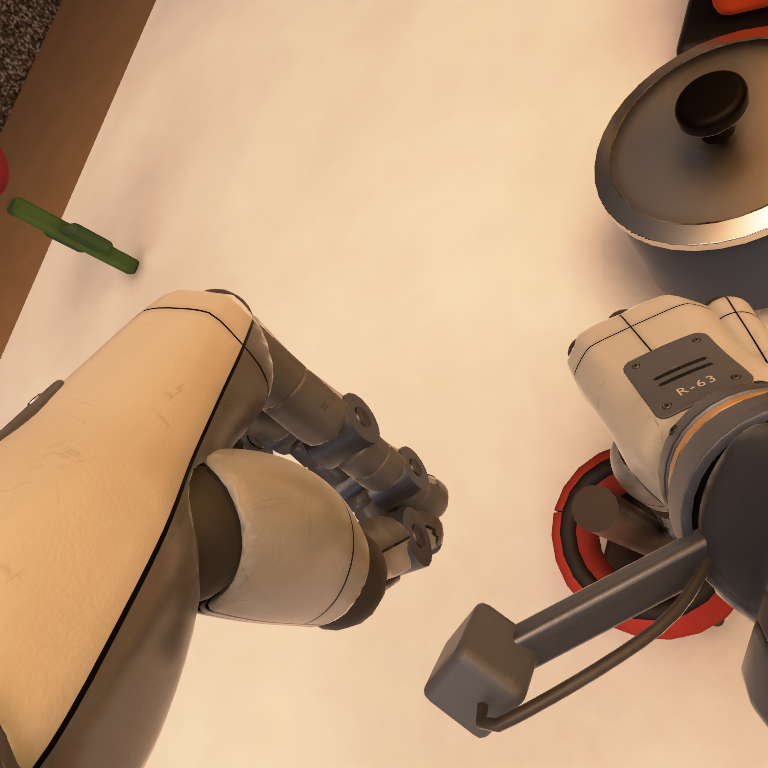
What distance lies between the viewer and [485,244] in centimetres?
53.7

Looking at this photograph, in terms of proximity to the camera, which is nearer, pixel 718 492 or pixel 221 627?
pixel 718 492

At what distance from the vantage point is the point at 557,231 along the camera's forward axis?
1.633ft

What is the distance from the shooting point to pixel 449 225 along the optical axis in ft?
1.870

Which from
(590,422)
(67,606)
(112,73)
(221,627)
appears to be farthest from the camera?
(112,73)

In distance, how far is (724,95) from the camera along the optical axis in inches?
12.09

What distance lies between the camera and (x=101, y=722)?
0.068m

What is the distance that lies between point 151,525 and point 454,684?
0.120 m

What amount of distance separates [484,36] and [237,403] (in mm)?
638

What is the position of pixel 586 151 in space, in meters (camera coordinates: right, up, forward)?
(0.168, 0.193, 0.506)

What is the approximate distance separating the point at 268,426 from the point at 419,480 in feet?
0.151

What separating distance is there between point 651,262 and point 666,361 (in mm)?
170

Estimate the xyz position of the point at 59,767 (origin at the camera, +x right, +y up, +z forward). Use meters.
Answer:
(-0.034, -0.040, 0.064)

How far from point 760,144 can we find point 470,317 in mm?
245

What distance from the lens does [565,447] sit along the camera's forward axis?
17.11 inches

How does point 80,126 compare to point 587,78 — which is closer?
point 587,78

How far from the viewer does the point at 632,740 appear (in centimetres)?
35.4

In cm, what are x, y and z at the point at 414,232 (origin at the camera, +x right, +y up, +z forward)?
(3.0, 14.7, 59.4)

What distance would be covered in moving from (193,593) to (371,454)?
0.083 metres

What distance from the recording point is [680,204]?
0.338m

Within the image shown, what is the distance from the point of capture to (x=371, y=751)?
446 mm

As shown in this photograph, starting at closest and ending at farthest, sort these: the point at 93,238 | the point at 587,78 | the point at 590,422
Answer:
the point at 590,422, the point at 587,78, the point at 93,238

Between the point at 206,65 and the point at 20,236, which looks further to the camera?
the point at 20,236
